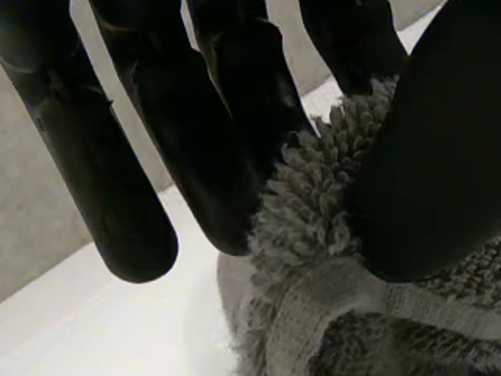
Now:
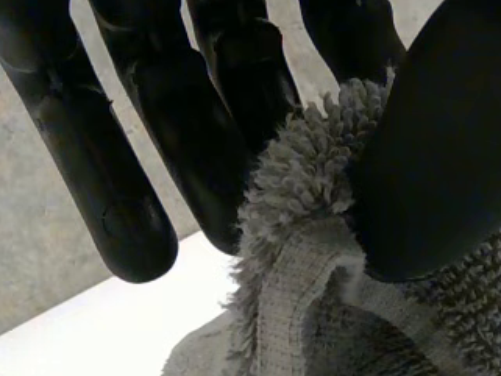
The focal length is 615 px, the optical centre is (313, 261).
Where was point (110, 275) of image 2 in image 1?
hidden
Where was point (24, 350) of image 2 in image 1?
[76, 277]
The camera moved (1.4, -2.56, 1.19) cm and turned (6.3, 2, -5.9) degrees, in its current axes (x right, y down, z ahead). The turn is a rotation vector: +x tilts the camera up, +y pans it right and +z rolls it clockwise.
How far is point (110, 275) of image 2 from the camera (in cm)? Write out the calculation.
Same point in image 1: hidden, so can't triangulate
Estimated depth: about 62.4 cm
